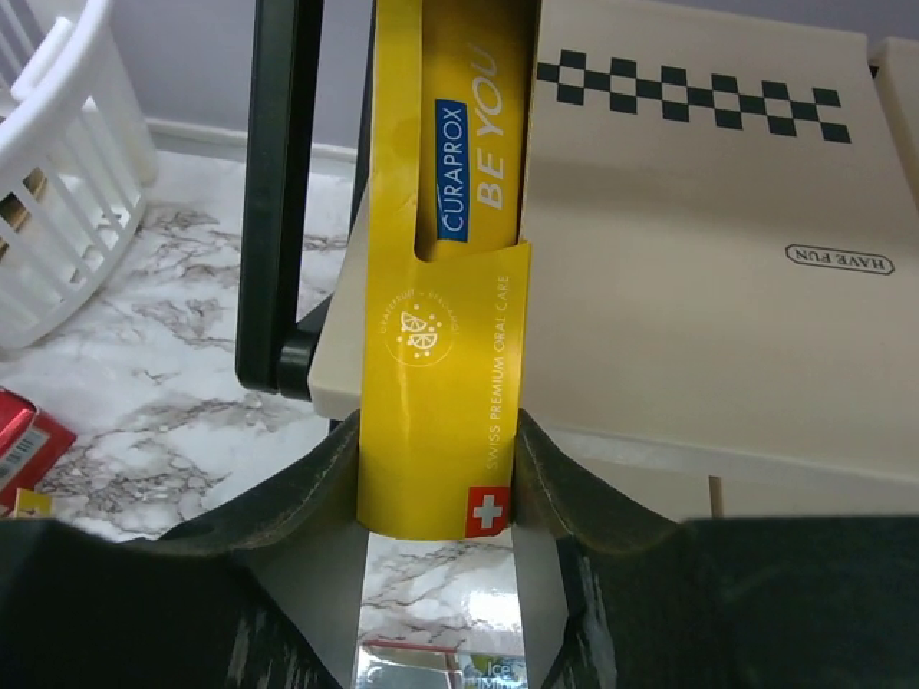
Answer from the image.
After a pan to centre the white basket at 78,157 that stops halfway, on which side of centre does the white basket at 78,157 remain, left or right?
left
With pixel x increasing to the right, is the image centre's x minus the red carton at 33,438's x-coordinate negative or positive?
positive
